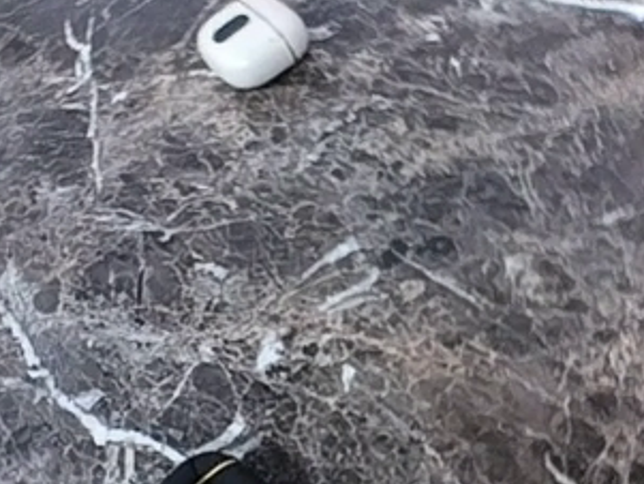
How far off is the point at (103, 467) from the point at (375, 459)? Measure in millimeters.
Around 100 mm
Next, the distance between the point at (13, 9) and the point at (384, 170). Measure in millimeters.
Around 350 mm
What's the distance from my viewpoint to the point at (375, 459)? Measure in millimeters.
Around 215 mm
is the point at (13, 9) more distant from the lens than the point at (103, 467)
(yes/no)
Yes
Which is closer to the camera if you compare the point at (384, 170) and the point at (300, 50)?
The point at (384, 170)
